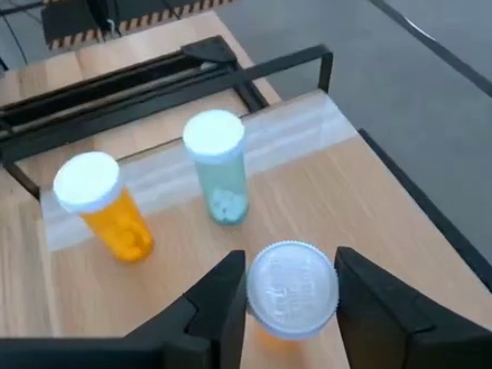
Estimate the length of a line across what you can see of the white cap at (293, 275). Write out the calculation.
Physical size ≈ 2.5 cm
Opposite edges: (293, 241), (293, 339)
Apparent size = 339 − 241 = 98 px
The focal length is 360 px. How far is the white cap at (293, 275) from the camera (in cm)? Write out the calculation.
Distance = focal length × physical size ÷ apparent size = 360 × 2.5 ÷ 98 = 9.2 cm
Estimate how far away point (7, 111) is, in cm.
44.9
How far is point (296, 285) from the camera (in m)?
0.09
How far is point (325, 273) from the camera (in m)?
0.10
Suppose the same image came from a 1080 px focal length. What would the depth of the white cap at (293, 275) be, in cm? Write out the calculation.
Distance = focal length × physical size ÷ apparent size = 1080 × 2.5 ÷ 98 = 27.6 cm
